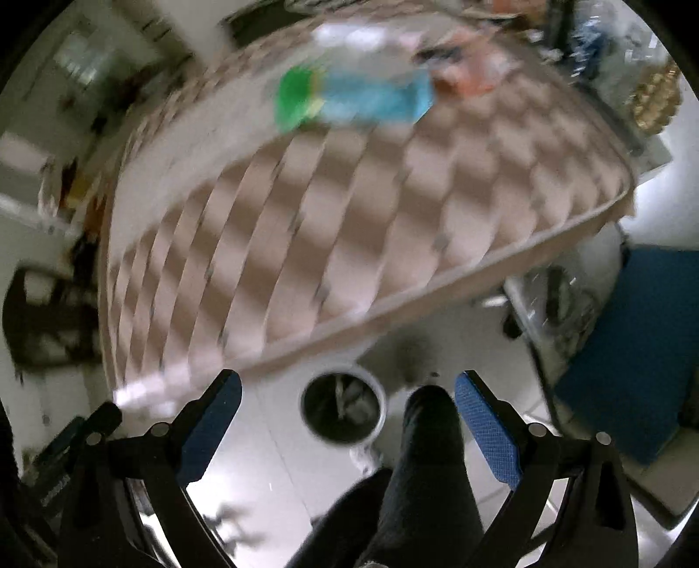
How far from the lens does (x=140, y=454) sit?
0.050 meters

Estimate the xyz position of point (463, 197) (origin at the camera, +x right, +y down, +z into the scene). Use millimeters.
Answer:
(116, -98, 242)

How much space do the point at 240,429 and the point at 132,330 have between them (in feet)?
3.021

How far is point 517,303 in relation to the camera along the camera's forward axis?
0.485 meters

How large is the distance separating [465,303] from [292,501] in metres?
1.117

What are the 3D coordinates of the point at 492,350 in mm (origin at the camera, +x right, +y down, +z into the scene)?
(533, 204, 878)

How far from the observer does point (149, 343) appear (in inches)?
12.00

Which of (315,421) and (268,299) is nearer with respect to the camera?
(268,299)

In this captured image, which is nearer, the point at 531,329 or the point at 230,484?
the point at 531,329

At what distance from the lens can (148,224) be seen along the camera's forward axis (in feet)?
1.144

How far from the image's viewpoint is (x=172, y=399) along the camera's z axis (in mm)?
321

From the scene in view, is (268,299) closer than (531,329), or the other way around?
(268,299)

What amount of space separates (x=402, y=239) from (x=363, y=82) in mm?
199

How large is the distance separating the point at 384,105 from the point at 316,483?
4.001ft

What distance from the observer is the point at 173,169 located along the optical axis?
36.0 centimetres

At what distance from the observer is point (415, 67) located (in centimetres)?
28.5

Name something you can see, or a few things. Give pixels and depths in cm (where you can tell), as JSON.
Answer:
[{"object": "blue seat", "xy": [638, 350]}, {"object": "green wrapper", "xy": [297, 98], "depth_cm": 25.2}]

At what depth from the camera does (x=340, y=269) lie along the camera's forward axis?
25.8 centimetres
